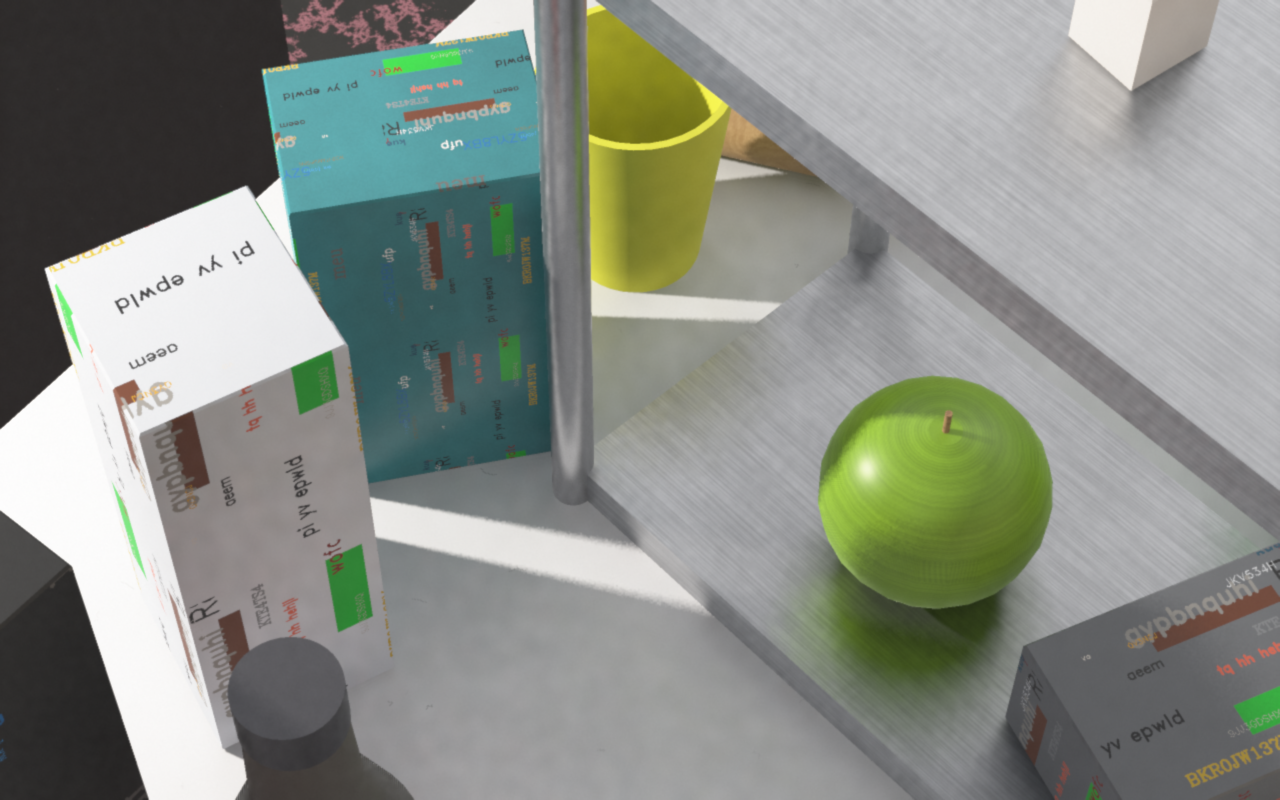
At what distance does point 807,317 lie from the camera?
0.99 metres

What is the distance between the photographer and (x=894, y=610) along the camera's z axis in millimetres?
917

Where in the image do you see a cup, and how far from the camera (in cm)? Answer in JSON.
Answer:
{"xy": [649, 179], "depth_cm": 95.3}

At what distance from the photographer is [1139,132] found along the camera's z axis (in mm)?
689

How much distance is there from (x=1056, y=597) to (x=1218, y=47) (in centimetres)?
27.2

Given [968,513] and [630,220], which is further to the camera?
[630,220]

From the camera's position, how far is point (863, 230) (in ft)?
3.29

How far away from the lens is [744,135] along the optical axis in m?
1.04

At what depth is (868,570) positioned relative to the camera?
883mm

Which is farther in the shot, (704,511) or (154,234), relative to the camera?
(704,511)

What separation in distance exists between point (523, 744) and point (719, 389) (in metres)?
0.16

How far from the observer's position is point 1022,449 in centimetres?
87.6

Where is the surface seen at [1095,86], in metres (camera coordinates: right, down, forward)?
(0.124, -0.085, 0.698)

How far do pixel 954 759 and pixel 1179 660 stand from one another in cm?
8.7

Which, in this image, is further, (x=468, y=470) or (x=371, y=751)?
(x=468, y=470)

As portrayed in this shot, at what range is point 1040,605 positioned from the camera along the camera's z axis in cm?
91.9

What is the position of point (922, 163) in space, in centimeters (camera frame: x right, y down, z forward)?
(7.5, -6.3, 68.2)

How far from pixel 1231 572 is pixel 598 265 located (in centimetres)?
28.3
